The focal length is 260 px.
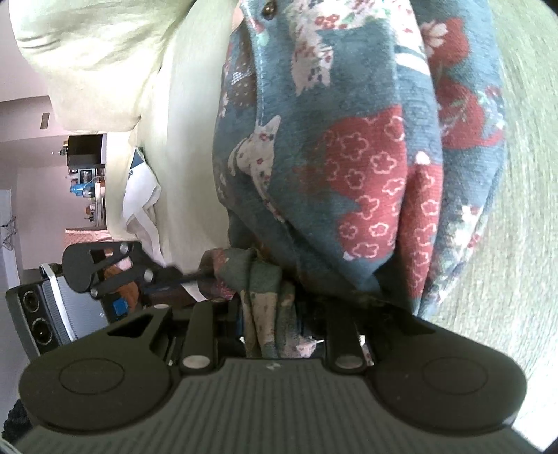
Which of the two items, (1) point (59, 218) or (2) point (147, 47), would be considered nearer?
(2) point (147, 47)

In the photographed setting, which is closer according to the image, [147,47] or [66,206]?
[147,47]

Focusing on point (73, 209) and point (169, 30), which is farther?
point (73, 209)

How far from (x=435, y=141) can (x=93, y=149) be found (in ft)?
8.684

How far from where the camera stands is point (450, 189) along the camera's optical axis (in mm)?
77

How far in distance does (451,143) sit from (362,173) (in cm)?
4.1

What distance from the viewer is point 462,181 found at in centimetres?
7.5

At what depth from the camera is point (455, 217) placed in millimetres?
77

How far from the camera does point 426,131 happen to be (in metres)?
0.071

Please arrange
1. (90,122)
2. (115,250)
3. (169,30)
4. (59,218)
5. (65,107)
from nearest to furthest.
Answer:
(115,250)
(169,30)
(65,107)
(90,122)
(59,218)

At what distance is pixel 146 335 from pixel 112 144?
1460mm

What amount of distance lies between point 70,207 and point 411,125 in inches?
140.65

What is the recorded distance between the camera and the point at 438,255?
0.082 meters

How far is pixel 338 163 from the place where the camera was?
0.077m

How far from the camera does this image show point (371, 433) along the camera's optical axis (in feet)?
0.109

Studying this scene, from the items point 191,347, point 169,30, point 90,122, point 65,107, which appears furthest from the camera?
point 90,122

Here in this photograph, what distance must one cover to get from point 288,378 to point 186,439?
2.7 centimetres

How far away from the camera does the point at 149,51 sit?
51.1 centimetres

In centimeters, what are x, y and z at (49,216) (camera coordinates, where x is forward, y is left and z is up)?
(247.8, 294.5, 11.1)

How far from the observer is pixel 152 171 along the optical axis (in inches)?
26.94

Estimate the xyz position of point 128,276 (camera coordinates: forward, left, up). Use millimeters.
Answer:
(177, 113, -40)

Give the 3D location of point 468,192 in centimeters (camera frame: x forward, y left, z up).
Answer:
(7.4, -7.0, 1.1)

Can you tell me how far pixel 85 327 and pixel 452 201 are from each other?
28.1cm
